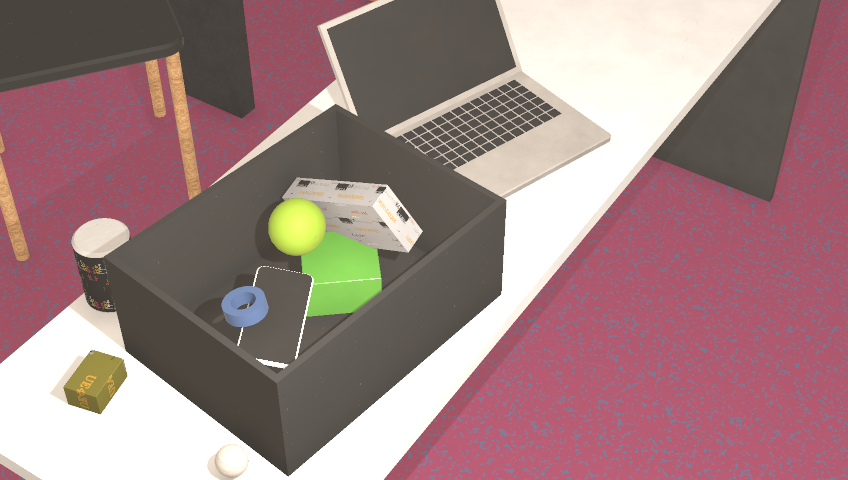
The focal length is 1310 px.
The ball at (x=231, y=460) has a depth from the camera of 5.0 feet.
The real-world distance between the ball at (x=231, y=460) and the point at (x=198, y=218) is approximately 1.1 feet.
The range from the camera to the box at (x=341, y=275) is 5.6 feet.
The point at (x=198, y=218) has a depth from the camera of 5.5 feet.
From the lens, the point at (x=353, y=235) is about 5.7 feet away.
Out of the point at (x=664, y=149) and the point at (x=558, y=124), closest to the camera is the point at (x=558, y=124).
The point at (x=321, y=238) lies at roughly 5.6 feet from the camera.
